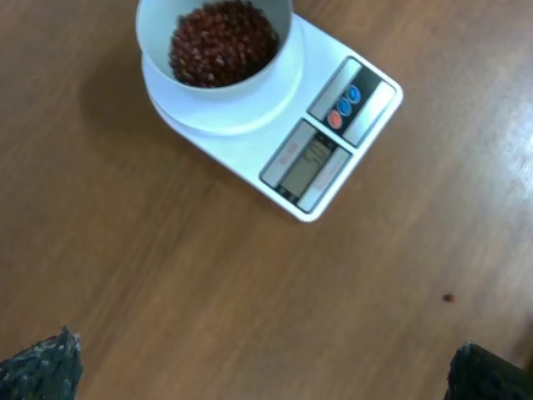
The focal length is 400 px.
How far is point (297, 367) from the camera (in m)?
0.342
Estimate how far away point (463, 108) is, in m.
0.372
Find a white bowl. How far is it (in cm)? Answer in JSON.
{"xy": [146, 25], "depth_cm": 31.2}
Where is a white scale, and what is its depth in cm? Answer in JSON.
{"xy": [288, 134], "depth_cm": 35.1}
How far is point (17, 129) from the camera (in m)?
0.388
